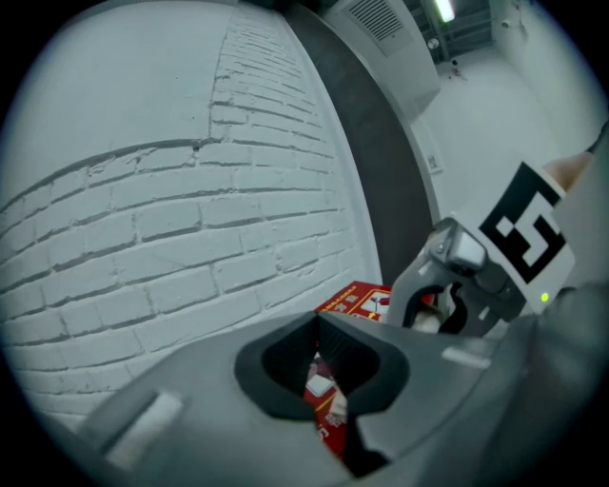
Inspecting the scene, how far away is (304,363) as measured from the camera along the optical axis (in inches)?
3.24

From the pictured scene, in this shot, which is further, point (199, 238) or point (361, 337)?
point (199, 238)

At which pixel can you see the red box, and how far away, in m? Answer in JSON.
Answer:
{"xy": [356, 300], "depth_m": 0.278}

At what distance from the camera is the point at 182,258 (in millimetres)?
200

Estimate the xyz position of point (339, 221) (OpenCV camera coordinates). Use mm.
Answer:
(98, -65, 441)

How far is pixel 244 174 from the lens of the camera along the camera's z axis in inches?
10.91

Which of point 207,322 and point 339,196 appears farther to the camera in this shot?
point 339,196

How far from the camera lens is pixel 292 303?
0.318 meters

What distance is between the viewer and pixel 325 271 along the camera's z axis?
15.26 inches

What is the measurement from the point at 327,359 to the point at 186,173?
1.135ft

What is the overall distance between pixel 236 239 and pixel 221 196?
90 millimetres

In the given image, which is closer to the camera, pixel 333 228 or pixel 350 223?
pixel 333 228

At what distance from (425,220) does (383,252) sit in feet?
0.583

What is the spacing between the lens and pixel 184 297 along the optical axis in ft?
0.634

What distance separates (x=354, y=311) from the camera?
0.243 meters

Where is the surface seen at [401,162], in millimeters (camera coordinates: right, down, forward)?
(278, -238, 353)

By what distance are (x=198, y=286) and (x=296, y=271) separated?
0.677ft

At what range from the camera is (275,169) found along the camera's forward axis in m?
0.323
